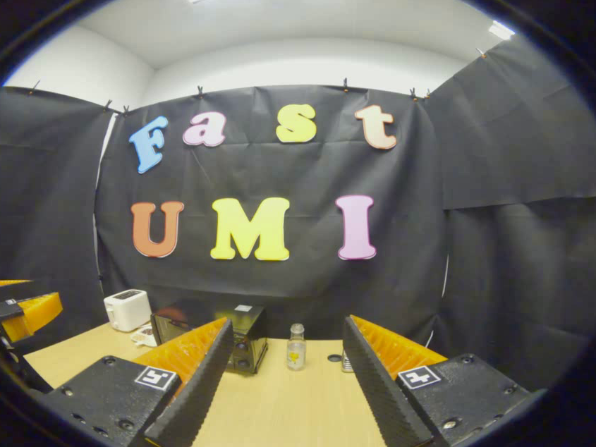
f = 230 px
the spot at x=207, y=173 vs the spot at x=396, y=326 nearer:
The spot at x=396, y=326
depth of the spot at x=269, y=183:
97.8 centimeters
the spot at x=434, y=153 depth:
96.4 centimeters
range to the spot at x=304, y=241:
91.0 centimeters
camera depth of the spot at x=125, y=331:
61.8 centimeters
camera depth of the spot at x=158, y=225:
85.1 centimeters
